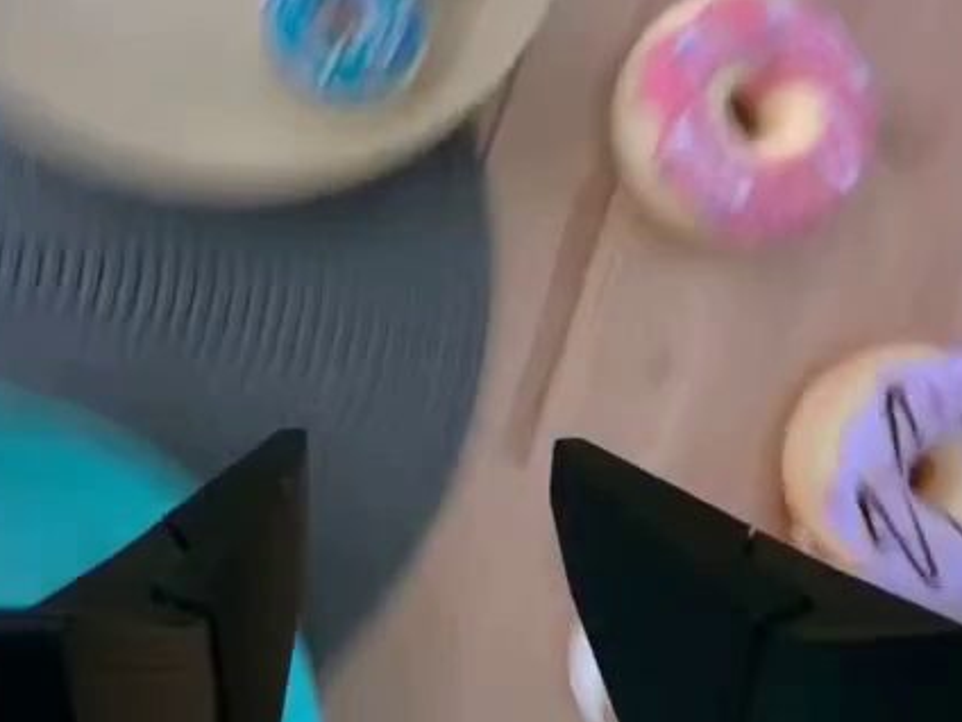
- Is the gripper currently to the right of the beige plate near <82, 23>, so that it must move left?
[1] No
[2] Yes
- 2
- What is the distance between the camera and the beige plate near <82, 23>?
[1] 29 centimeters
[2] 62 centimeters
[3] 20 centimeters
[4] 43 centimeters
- 3
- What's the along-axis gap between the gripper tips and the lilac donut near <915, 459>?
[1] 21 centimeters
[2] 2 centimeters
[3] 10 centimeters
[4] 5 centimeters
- 3
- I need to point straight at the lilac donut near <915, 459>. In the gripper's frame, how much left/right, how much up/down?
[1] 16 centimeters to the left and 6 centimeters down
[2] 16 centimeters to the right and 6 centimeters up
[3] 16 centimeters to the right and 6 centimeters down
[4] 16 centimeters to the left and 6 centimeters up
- 3
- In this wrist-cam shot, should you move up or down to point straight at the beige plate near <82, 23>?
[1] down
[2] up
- 2
